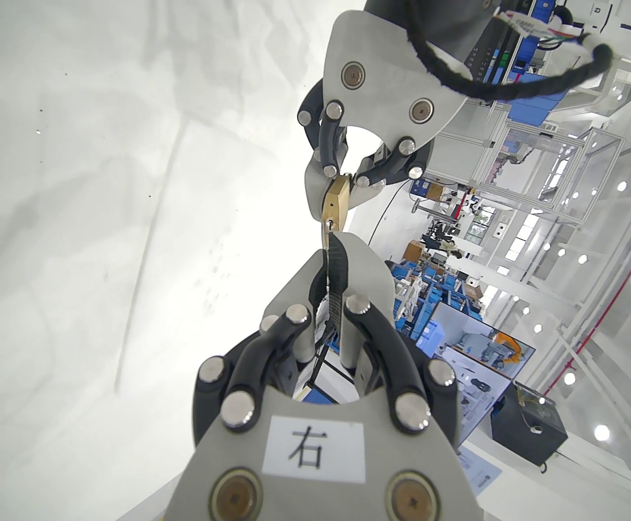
point 529,413 depth (from camera) (cm)	247
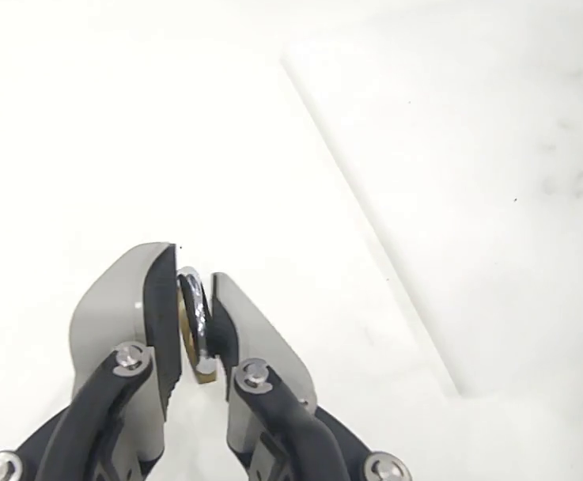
point 152,217 depth (from camera) (cm)	18
